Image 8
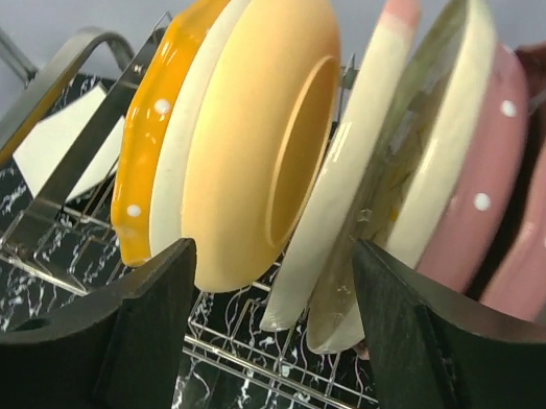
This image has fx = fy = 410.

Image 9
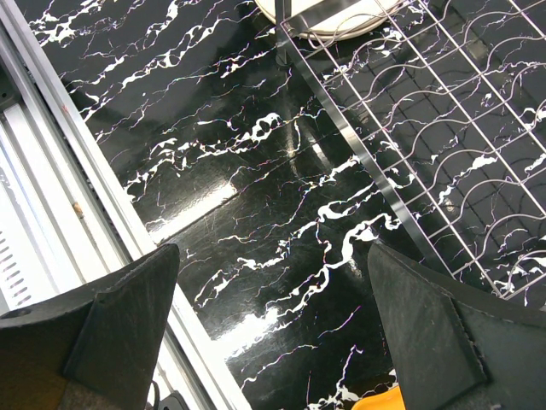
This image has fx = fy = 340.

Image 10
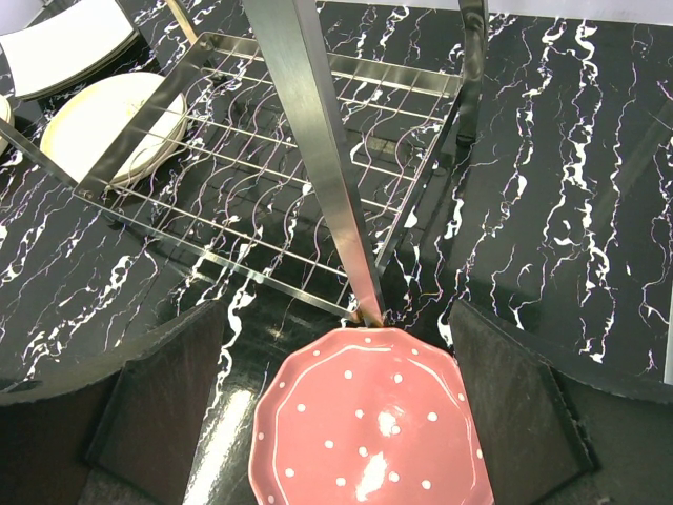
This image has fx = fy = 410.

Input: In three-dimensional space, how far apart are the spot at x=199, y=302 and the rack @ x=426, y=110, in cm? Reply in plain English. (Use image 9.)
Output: About 34.2 cm.
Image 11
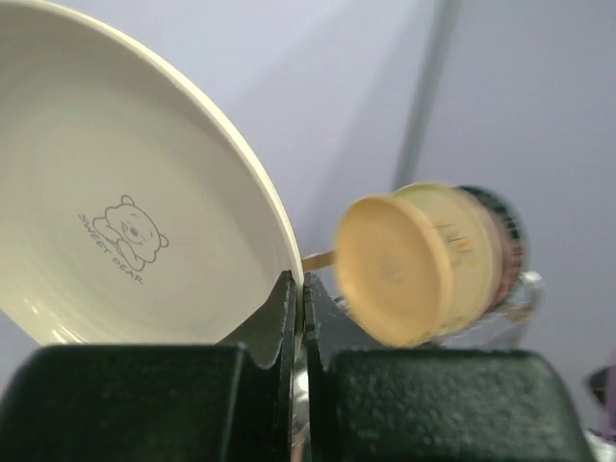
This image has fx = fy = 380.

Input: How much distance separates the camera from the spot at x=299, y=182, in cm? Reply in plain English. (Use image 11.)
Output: Depth: 79.6 cm.
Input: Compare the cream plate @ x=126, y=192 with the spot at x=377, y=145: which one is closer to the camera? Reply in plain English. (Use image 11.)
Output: The cream plate @ x=126, y=192.
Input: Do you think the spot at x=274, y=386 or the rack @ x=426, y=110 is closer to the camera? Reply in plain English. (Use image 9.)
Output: The nearer one is the spot at x=274, y=386.
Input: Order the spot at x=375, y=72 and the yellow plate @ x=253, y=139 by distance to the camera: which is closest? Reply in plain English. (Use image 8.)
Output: The spot at x=375, y=72, it seems.
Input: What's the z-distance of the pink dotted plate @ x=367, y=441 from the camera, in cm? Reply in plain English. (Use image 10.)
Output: Roughly 34.0 cm.
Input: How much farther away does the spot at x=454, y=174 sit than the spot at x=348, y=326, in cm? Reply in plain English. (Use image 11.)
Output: Around 78.9 cm, I think.
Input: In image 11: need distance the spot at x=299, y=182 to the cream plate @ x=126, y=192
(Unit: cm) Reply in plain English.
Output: Somewhere around 64.0 cm.
